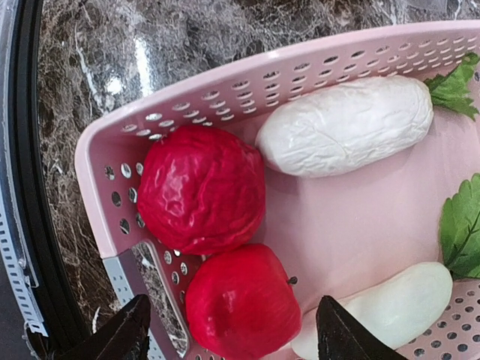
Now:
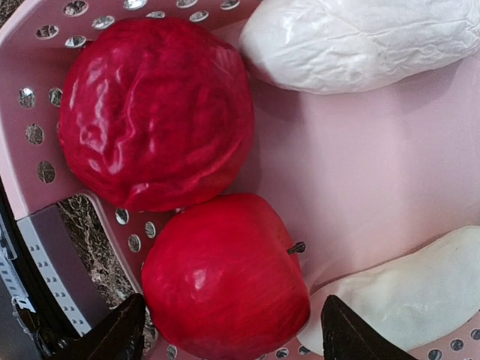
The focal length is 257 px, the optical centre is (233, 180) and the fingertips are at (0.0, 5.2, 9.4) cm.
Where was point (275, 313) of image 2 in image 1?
[279, 317]
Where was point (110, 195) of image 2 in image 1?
[175, 243]
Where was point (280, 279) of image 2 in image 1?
[282, 296]
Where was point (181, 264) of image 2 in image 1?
[219, 288]
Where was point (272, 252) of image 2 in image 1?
[277, 279]
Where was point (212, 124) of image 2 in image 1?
[245, 206]
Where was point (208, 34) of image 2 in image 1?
[243, 144]
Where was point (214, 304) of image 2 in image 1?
[241, 311]
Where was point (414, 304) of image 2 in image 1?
[377, 319]
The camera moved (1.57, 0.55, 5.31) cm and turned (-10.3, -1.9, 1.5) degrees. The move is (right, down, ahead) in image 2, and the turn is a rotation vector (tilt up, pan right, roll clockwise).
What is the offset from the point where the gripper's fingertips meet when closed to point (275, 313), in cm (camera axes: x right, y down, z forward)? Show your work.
In image 1: (279, 317)
Lens distortion: too large to triangulate
Depth ≈ 7.9 cm
Right of the camera ≈ 1.4 cm
Down from the camera ≈ 4.5 cm
From the fingertips = (right, down, depth) - fingertips = (1.4, 4.5, 7.9) - (0.0, 5.2, 9.4) = (1.4, -0.7, -1.5) cm
Is that point where the fingertips would close? maybe
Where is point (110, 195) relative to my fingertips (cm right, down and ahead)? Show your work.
In image 1: (175, 243)
Lens distortion: too large to triangulate
Depth ≈ 7.8 cm
Right of the camera ≈ -4.0 cm
Down from the camera ≈ 0.5 cm
From the fingertips = (right, down, depth) - fingertips = (-4.0, 0.5, 7.8) - (0.0, 5.2, 9.4) = (-4.0, -4.7, -1.6) cm
Is that point where the fingertips would close? no
